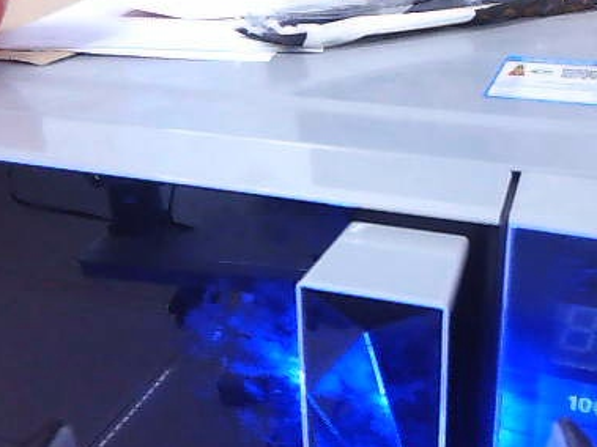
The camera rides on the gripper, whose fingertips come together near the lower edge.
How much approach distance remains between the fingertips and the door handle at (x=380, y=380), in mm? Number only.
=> 54
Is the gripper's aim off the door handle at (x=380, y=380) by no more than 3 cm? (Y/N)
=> N
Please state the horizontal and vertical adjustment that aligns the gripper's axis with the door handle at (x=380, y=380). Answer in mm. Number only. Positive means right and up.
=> [8, -53]
